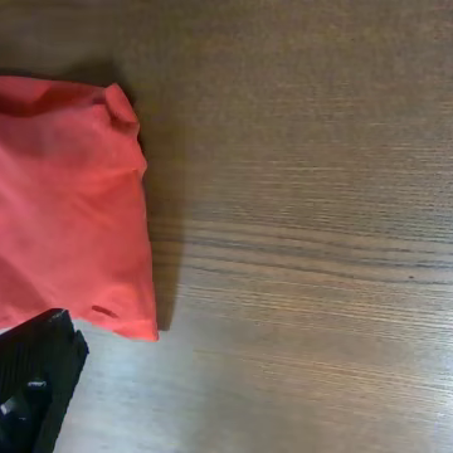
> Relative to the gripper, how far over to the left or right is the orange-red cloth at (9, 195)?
Should be 16.4 cm to the left.
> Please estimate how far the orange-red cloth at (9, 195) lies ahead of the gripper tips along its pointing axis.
16.6 cm forward.
